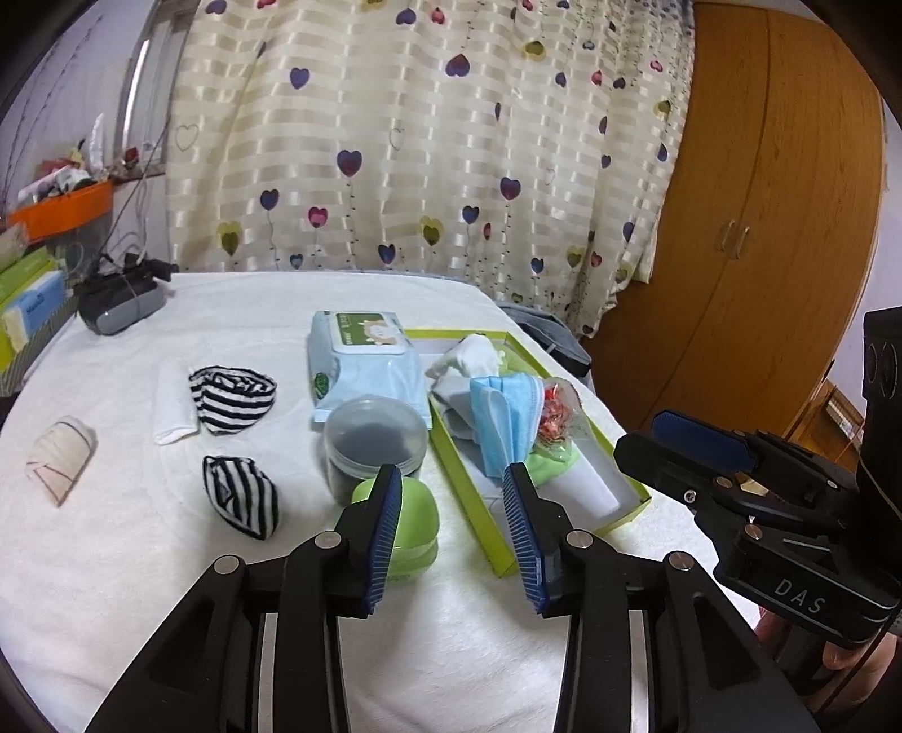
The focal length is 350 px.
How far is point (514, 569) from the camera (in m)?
0.207
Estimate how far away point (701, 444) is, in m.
0.136
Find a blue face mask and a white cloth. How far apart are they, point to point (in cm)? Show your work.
Blue face mask: at (505, 405), depth ≈ 24.6 cm
White cloth: at (176, 418), depth ≈ 22.5 cm
Difference across the image ≈ 27.0 cm
Depth difference = 24.6 − 22.5 = 2.1 cm
Straight-line distance = √(difference across the image² + depth difference²) = √(27.0² + 2.1²) = 27.1 cm
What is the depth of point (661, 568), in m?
0.066
